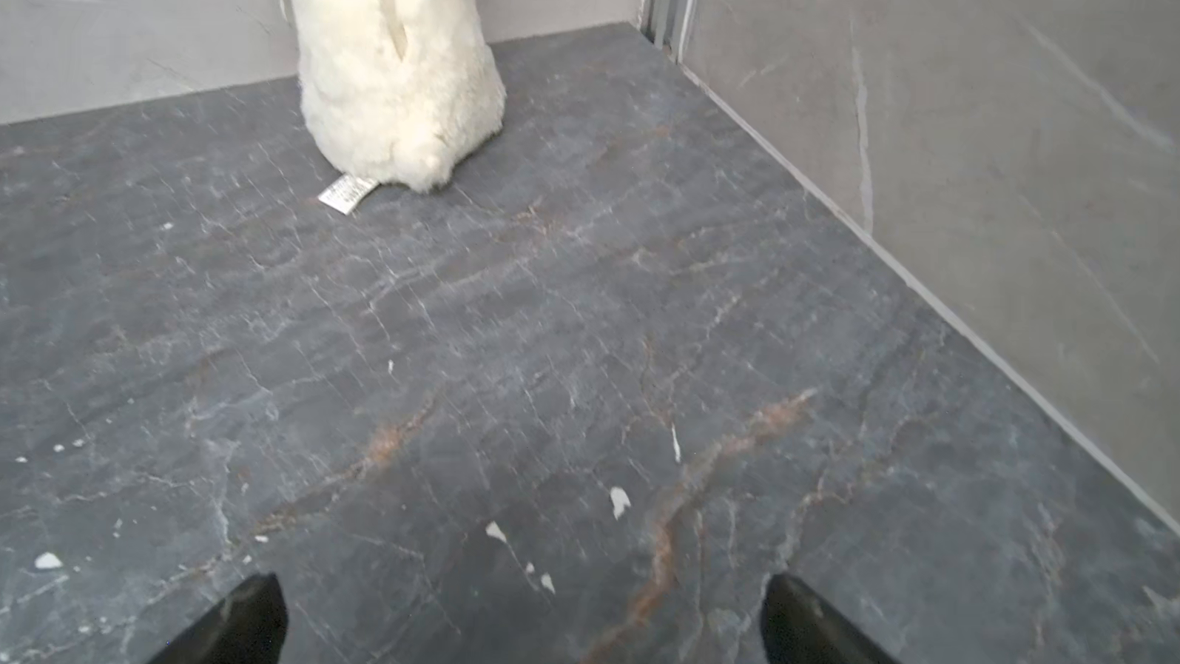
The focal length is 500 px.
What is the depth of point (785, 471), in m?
0.196
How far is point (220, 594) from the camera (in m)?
0.170
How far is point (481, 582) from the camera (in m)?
0.172
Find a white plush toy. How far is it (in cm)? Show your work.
Position in the image: (400, 83)
Opposite edges: (297, 39), (474, 1)
Apparent size = sqrt((474 - 297)^2 + (39 - 1)^2) = 181 px
Real size ≈ 9.6 cm
Depth = focal length * real size / apparent size = 500 * 9.6 / 181 = 26.5 cm
